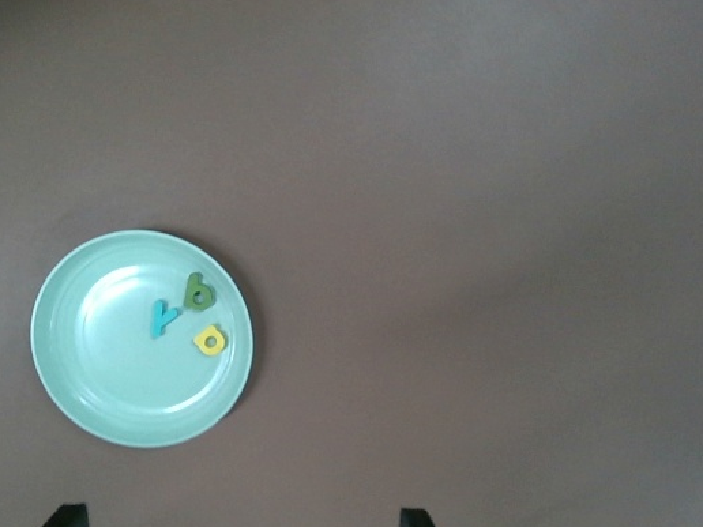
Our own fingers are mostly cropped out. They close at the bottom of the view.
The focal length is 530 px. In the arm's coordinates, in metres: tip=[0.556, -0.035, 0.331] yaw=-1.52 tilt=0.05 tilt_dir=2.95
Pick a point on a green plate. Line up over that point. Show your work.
Green plate: pixel (146, 376)
Where the gripper would land: (272, 334)
Gap right in the image ≈ -0.119 m
Gap up in the image ≈ -0.038 m
Image right, in the arm's axes = (cos(yaw), sin(yaw)) = (cos(-1.52), sin(-1.52)) = (0.051, -0.999)
Image up, in the arm's axes = (-sin(yaw), cos(yaw)) = (0.999, 0.051)
Move = gap right × image right + gap up × image up = -0.119 × (0.051, -0.999) + (-0.038) × (0.999, 0.051) = (-0.044, 0.117) m
Goal = tip + move = (0.556, -0.035) + (-0.044, 0.117) = (0.512, 0.082) m
Length of the move = √((-0.044)² + 0.117²) = 0.125 m
Lined up before the move (within 0.02 m)? 0.125 ≥ 0.02, so no
